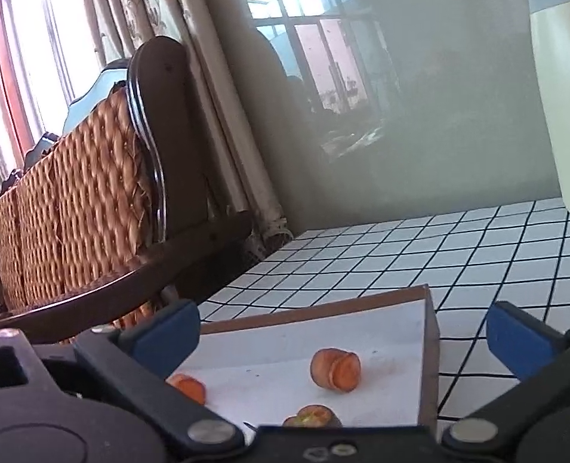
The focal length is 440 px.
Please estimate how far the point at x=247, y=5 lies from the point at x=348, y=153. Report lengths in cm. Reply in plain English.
The point at x=247, y=5 and the point at x=348, y=153 are 31.2 cm apart.
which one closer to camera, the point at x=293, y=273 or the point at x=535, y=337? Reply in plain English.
Comparing the point at x=293, y=273 and the point at x=535, y=337, the smaller distance from the camera belongs to the point at x=535, y=337.
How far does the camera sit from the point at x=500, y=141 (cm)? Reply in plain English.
Seen from the camera, the point at x=500, y=141 lies at a depth of 51.8 cm.
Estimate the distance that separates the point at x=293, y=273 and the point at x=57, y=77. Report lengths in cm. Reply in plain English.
The Euclidean distance from the point at x=293, y=273 to the point at x=57, y=77 measures 133.4 cm.
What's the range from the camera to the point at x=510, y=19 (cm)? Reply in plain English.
The point at x=510, y=19 has a depth from the camera of 44.8 cm.
